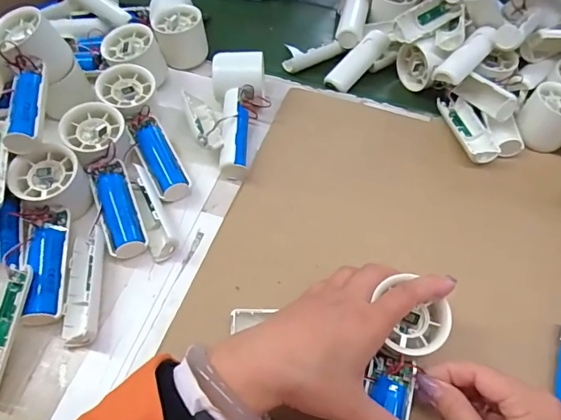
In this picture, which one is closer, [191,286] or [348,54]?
[191,286]

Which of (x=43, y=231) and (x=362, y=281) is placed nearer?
(x=362, y=281)

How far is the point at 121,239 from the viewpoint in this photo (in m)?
0.395

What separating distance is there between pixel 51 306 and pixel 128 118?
0.185 metres

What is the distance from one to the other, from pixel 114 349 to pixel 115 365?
1.2 cm

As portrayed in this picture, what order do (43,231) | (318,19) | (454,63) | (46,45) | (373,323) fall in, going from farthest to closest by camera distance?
(318,19), (454,63), (46,45), (43,231), (373,323)

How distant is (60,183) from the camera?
1.311 feet

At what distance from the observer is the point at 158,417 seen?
25.6cm

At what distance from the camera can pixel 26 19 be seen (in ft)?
1.431

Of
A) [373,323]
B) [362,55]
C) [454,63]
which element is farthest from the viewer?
[362,55]

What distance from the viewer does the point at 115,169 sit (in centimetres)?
43.0

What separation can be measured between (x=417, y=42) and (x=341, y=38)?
95mm

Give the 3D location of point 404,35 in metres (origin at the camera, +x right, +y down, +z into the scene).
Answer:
(0.140, -0.197, 0.502)

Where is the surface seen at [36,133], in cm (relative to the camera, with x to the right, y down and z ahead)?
(-20.5, -6.5, 38.3)

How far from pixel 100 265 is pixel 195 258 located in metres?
0.079

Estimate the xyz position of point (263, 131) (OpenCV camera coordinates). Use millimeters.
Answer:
(-19, -88, 504)

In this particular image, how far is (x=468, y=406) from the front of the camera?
0.297m

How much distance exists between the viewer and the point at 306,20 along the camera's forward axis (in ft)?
2.170

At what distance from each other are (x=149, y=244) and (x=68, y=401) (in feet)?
0.442

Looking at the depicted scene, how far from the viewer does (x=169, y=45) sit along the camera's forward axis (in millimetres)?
524

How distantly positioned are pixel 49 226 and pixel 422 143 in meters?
0.377

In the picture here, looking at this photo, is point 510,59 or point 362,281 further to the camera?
point 510,59

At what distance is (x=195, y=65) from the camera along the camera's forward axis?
0.548 metres
